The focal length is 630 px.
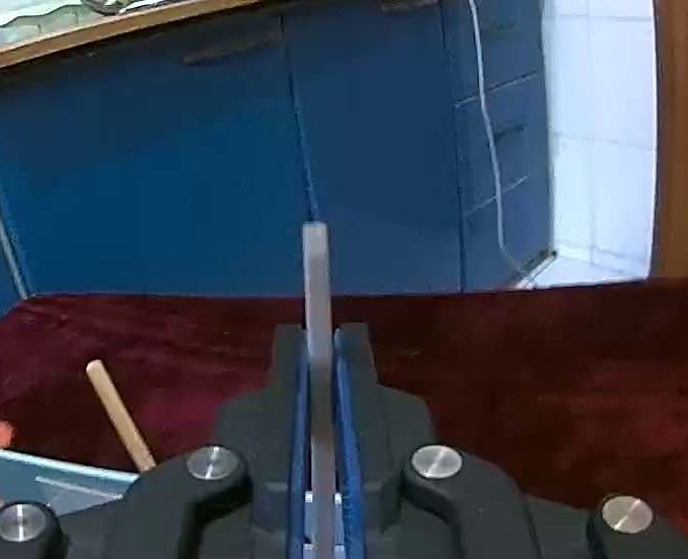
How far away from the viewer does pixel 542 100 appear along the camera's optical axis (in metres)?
1.415

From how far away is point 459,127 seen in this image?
3.971ft

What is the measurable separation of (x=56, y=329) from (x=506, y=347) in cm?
33.3

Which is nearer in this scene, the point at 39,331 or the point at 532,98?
the point at 39,331

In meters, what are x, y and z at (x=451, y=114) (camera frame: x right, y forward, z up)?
(0.214, 1.183, 0.320)

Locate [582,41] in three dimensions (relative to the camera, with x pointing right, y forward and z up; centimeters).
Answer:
(56.7, 130.5, 54.0)

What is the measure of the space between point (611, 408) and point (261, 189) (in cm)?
69.8

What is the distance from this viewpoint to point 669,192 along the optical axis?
1.235 metres

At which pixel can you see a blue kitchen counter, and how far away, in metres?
[109, 130], 0.725 metres

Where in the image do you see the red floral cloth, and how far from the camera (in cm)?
[565, 394], 32.5 cm

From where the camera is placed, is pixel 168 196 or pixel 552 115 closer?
pixel 168 196

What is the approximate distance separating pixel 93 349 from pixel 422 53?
2.846ft

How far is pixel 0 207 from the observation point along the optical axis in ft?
2.154

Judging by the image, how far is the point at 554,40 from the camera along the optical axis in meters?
1.352

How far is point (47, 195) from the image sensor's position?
0.693m

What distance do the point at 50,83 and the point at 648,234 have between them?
134.8 cm

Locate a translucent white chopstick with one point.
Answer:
[317,293]

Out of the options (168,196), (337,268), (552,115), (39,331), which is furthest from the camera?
(552,115)

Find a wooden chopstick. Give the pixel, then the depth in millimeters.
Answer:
(125, 419), 164 millimeters

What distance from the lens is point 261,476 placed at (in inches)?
3.14

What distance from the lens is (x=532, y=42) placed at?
1326 mm
